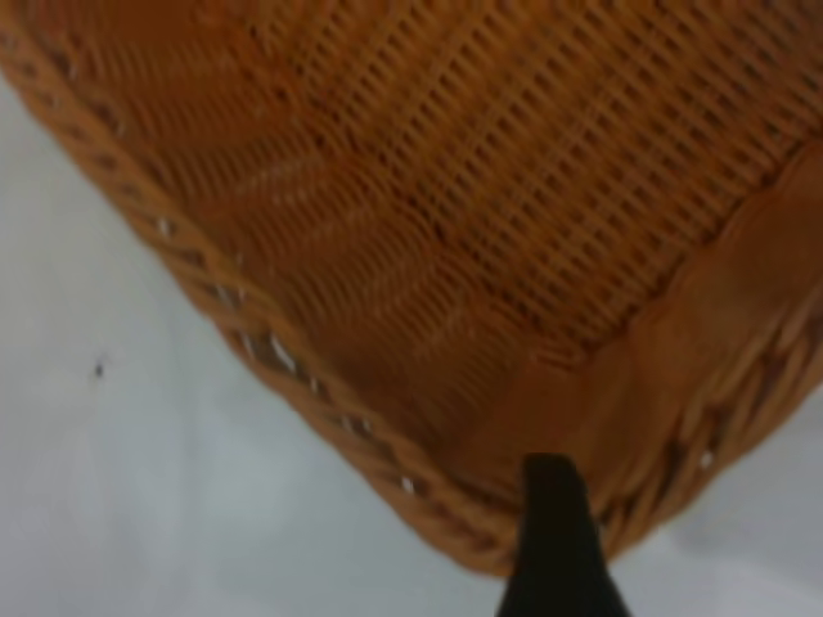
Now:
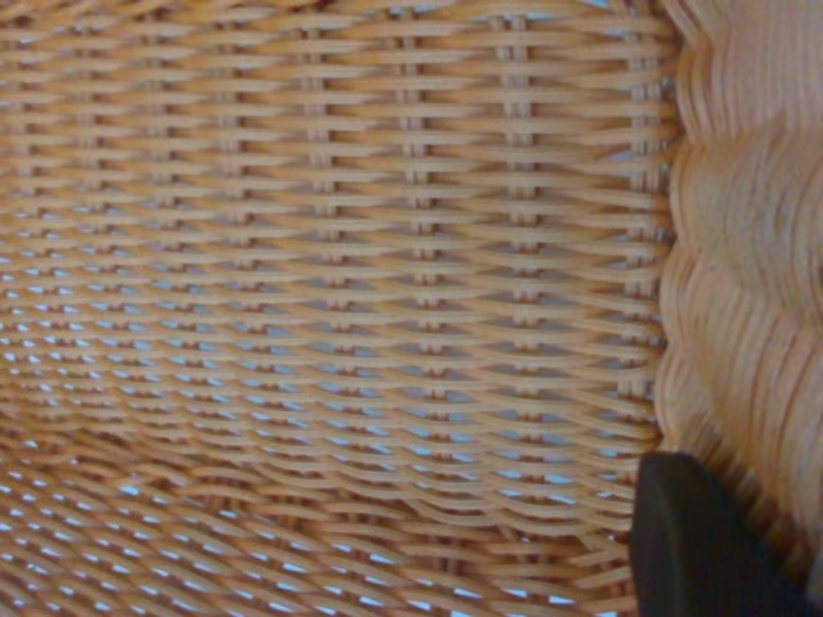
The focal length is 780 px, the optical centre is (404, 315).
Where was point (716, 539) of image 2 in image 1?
on the gripper
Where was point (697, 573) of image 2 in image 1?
on the gripper
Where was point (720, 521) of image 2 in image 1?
on the gripper
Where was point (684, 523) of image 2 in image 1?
on the gripper
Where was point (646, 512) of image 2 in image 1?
on the gripper
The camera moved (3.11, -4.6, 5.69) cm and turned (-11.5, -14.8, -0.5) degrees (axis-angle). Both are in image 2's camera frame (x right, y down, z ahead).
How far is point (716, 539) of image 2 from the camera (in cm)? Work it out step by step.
Match in image 1: it moves with the camera, so can't triangulate
Depth by eye: about 9.8 cm
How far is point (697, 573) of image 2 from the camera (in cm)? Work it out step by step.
Match in image 1: it moves with the camera, so can't triangulate
Depth by eye: about 9.1 cm
